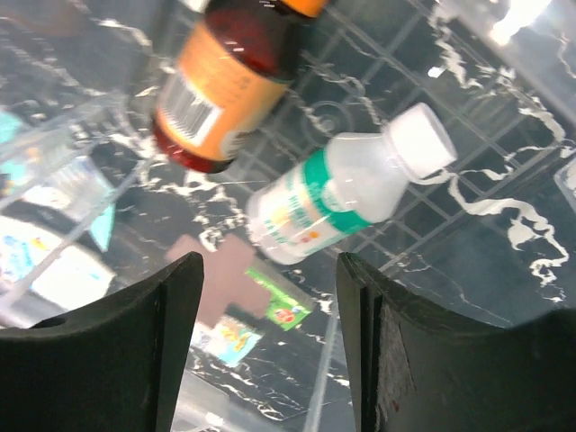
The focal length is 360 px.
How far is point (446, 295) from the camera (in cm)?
23.9
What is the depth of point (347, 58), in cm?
16.3
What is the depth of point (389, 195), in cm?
15.2
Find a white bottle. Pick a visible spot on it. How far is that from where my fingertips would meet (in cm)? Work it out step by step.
Where the fingertips would meet: pixel (269, 259), depth ≈ 14.9 cm
White bottle: pixel (348, 186), depth ≈ 15.1 cm
Forward = object depth − fingertip depth = 15.1 − 14.9 = 0.2 cm
Right of the fingertips ≈ 3.4 cm
Down from the fingertips ≈ -3.1 cm
Total distance = √(forward² + right² + down²) = √(0.2² + 3.4² + (-3.1)²) = 4.6 cm
